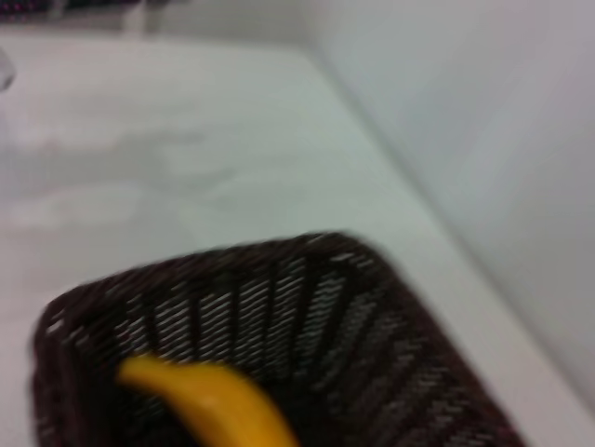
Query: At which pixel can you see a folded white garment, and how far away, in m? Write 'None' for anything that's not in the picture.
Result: None
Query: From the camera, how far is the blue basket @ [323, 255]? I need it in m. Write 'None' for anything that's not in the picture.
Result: None
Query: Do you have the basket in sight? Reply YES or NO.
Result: YES
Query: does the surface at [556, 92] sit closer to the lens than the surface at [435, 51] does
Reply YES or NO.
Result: YES
